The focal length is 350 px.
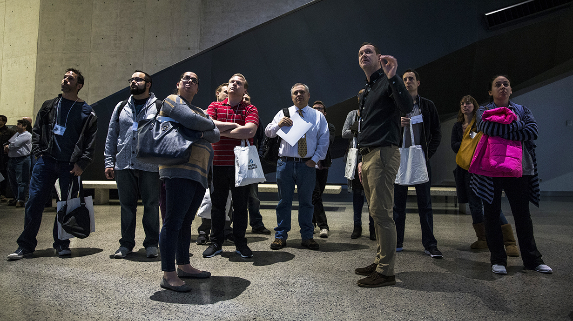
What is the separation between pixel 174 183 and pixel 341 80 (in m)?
5.41

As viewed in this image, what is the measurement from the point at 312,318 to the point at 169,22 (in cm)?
891

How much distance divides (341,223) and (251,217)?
138 centimetres

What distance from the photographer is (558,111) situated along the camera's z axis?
25.2ft

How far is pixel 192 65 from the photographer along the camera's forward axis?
737 cm

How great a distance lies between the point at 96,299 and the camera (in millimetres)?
1885

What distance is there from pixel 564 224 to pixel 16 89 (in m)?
12.1

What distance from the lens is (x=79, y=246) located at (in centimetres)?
328

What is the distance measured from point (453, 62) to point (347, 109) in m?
2.12

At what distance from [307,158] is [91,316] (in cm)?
207

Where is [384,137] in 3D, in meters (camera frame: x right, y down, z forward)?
(0.61, -0.15, 2.17)

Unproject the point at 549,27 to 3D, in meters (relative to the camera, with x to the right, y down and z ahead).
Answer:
(4.64, -2.36, 6.14)

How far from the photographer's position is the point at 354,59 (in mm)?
6781

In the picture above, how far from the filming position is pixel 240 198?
2828 mm

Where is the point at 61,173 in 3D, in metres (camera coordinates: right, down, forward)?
(-1.88, 0.11, 2.91)

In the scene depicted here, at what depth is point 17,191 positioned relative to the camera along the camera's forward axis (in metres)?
6.46

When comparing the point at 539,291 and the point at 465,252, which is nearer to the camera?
the point at 539,291

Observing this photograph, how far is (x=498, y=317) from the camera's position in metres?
1.67

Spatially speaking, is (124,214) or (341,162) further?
(341,162)

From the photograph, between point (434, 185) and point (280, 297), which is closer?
point (280, 297)

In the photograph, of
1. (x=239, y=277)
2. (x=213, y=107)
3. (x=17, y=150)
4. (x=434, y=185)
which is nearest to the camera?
(x=239, y=277)

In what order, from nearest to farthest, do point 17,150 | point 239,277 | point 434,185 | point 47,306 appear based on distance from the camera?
1. point 47,306
2. point 239,277
3. point 17,150
4. point 434,185

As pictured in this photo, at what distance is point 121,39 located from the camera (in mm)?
8992
